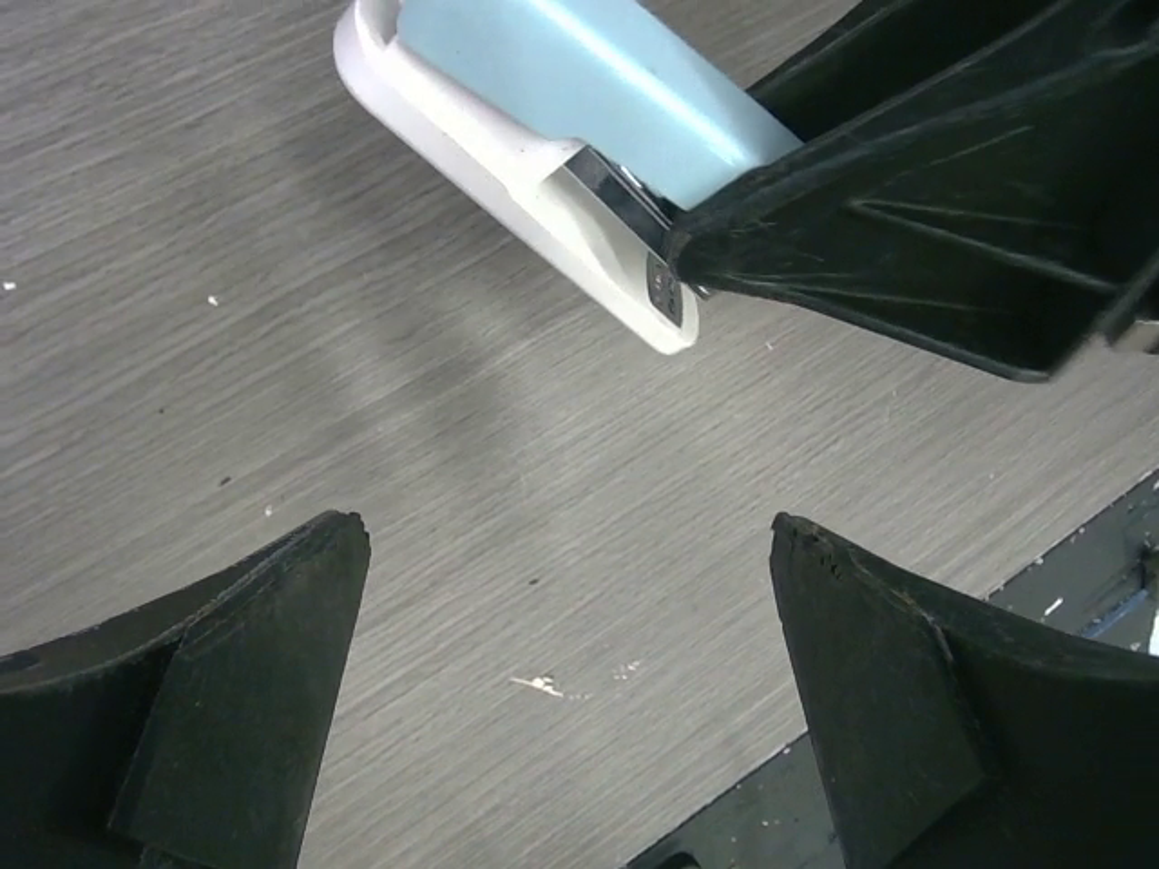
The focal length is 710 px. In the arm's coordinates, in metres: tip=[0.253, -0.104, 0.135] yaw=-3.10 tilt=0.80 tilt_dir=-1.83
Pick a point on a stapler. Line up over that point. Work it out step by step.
Stapler: at (580, 82)
Where the gripper would land: (473, 449)
Gap right in the image ≈ -0.001 m
Gap up in the image ≈ 0.083 m
Image right, in the arm's axes = (cos(yaw), sin(yaw)) = (cos(-3.10), sin(-3.10)) = (-0.999, -0.042)
Image up, in the arm's axes = (-sin(yaw), cos(yaw)) = (0.042, -0.999)
Move = gap right × image right + gap up × image up = -0.001 × (-0.999, -0.042) + 0.083 × (0.042, -0.999) = (0.004, -0.083) m
New position = tip + move = (0.253, -0.104) + (0.004, -0.083) = (0.257, -0.187) m
Length of the move = √(0.004² + (-0.083)²) = 0.083 m
Lined up already (within 0.02 m)? 0.083 ≥ 0.02, so no
